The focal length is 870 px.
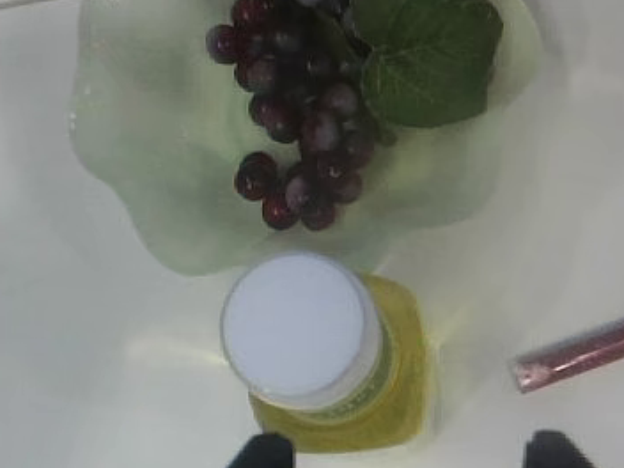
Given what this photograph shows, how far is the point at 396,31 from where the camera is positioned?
385 mm

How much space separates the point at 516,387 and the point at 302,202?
134 mm

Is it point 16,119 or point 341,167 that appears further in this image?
point 16,119

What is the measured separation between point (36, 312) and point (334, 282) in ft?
0.898

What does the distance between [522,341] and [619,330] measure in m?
0.046

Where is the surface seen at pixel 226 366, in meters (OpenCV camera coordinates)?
(-0.042, 0.065, 0.431)

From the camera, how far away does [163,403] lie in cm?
43.1

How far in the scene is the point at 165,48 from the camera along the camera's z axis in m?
0.459

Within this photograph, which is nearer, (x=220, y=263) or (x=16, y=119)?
(x=220, y=263)

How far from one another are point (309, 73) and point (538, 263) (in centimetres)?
14.4

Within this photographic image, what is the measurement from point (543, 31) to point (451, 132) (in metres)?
0.091

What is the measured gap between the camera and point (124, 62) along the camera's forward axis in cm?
44.1

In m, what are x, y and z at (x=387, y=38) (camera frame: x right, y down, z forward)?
(0.033, -0.086, 0.387)

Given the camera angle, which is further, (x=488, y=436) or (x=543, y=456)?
(x=488, y=436)

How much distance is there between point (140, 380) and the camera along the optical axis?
436 millimetres

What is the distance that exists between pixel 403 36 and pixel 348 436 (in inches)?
7.40

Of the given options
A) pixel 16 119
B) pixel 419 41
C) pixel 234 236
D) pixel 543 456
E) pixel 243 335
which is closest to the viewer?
pixel 543 456

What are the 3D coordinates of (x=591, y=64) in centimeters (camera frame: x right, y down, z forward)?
(14.4, -8.8, 44.5)

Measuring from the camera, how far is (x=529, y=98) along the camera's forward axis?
44.5 cm

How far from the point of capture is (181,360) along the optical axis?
436 millimetres

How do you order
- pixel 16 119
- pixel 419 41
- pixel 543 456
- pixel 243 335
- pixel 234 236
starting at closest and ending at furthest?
1. pixel 543 456
2. pixel 243 335
3. pixel 419 41
4. pixel 234 236
5. pixel 16 119

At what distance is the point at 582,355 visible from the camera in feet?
1.302

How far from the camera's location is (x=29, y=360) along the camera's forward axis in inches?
17.67
